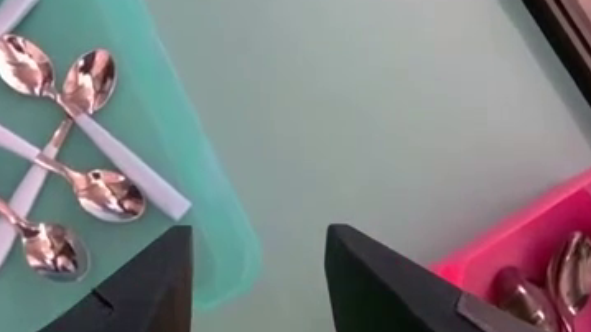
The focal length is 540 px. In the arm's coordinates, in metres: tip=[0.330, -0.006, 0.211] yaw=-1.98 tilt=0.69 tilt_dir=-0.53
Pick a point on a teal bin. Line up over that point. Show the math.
Teal bin: pixel (193, 183)
Going straight down, the gripper lands at: (198, 313)
Offset right in the image ~ -0.004 m
Offset up in the image ~ 0.078 m
Image right, in the arm's axes = (cos(yaw), sin(yaw)) = (cos(-1.98), sin(-1.98)) = (-0.398, -0.917)
Image up, in the arm's axes = (-sin(yaw), cos(yaw)) = (0.917, -0.398)
Move = offset right * image right + offset up * image up = -0.004 * (-0.398, -0.917) + 0.078 * (0.917, -0.398) = (0.073, -0.027) m
Target = tip + move = (0.330, -0.006) + (0.073, -0.027) = (0.403, -0.033) m
Length of the move = sqrt(0.073**2 + (-0.027)**2) = 0.078 m
Lined up before moving (within 0.02 m)? 0.078 >= 0.02, so no
